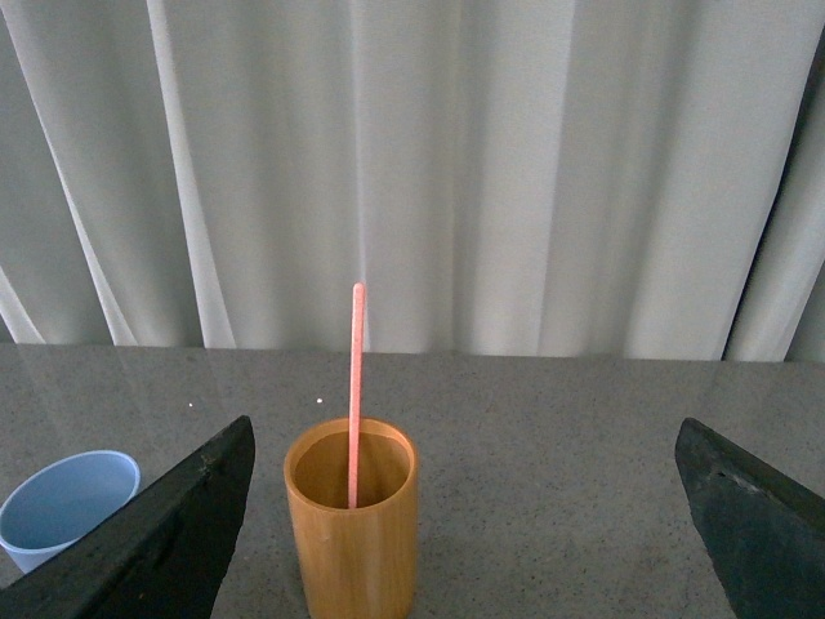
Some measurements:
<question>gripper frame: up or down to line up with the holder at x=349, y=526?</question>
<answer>Down</answer>
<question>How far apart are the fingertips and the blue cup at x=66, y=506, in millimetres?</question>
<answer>370 millimetres</answer>
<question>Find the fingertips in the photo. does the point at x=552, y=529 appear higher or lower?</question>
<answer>Lower</answer>
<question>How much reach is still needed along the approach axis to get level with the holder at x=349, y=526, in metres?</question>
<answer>0.112 metres</answer>
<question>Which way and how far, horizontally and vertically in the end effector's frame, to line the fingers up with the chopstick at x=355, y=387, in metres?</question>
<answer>Left 0.046 metres, then down 0.139 metres</answer>
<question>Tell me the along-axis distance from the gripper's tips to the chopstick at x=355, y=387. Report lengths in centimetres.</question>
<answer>19.1 centimetres</answer>
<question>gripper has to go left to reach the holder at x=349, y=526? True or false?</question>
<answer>True</answer>
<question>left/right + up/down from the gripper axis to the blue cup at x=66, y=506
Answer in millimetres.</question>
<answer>Left 249 millimetres, then down 221 millimetres</answer>
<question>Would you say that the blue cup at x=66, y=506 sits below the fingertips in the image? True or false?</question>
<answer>True</answer>
